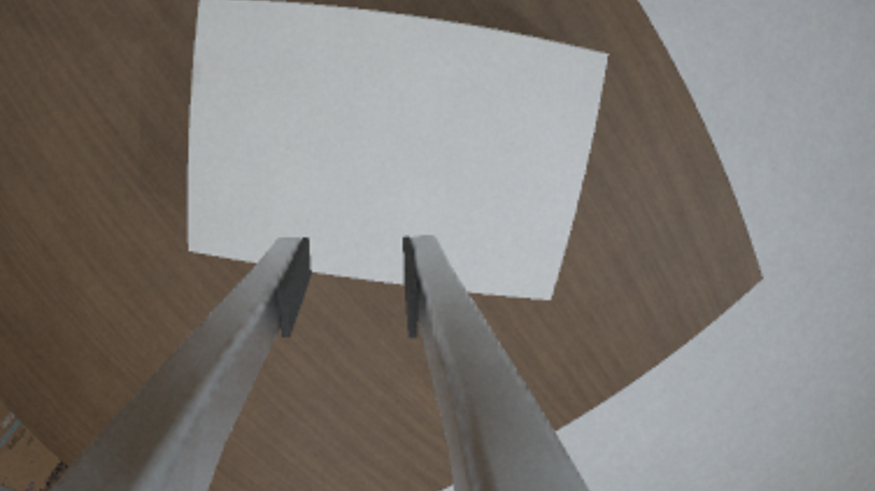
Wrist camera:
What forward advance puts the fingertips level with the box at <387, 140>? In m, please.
It's 0.108 meters.
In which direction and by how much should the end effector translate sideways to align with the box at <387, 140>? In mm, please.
10 millimeters right, approximately.
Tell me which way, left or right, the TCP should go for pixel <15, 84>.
Left, I think.
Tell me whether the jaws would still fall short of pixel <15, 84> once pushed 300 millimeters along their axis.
No.
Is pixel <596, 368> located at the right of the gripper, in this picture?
Yes.
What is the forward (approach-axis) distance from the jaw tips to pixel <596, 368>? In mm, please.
Pixel <596, 368>: 167 millimeters.
